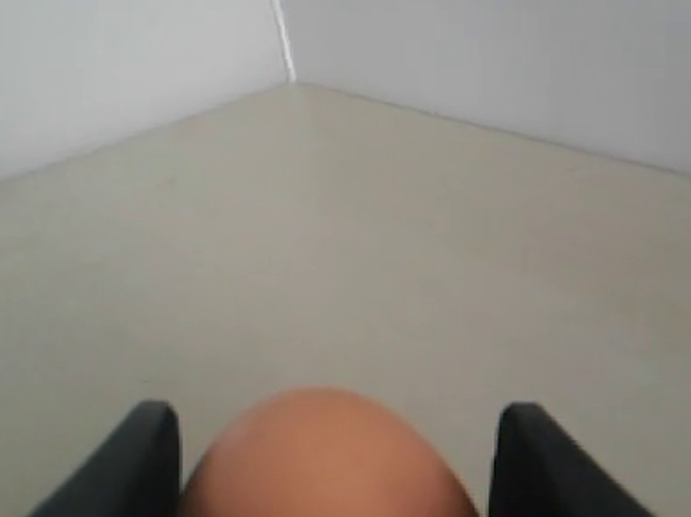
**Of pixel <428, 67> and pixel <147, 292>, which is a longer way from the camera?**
pixel <428, 67>

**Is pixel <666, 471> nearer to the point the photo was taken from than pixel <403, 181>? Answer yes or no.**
yes

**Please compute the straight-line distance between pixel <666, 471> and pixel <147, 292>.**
23.5 centimeters

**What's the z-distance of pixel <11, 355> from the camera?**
35.9 centimeters

